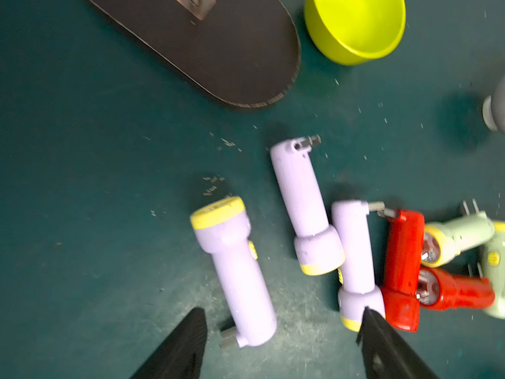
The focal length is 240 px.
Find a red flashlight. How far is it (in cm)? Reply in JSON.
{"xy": [406, 231], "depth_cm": 27.1}
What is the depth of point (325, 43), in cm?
24.3
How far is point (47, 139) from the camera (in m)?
0.186
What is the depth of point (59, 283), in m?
0.186
